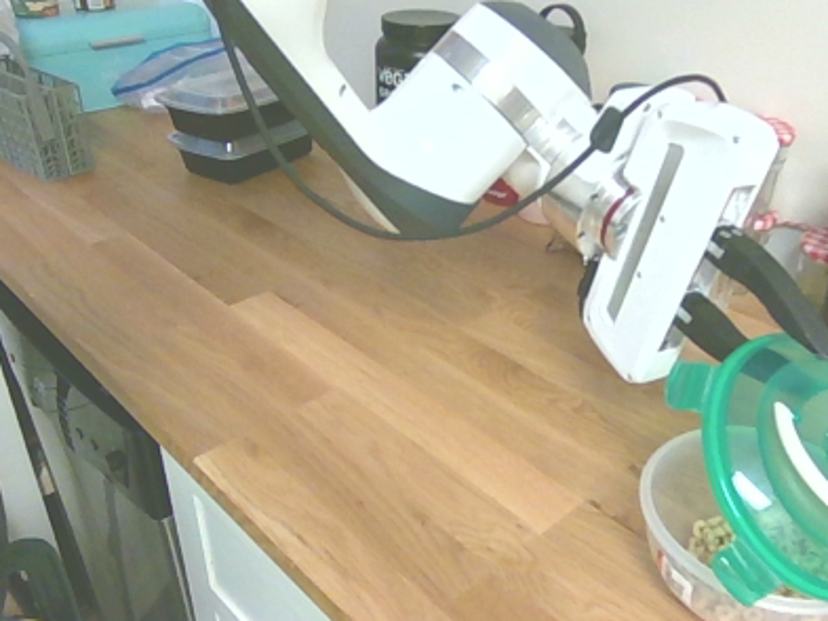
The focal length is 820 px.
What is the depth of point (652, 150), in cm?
53.1
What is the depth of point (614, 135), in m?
0.54
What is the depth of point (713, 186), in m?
0.50
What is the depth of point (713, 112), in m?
0.49
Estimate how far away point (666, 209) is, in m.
0.53
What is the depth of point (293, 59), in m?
0.45
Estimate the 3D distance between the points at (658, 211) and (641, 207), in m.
0.02
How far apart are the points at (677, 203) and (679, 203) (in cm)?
0.2
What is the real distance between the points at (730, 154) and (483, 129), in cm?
15.6
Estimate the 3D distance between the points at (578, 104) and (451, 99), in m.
0.10
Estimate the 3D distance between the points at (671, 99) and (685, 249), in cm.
9.4
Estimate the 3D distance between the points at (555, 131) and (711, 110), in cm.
12.2
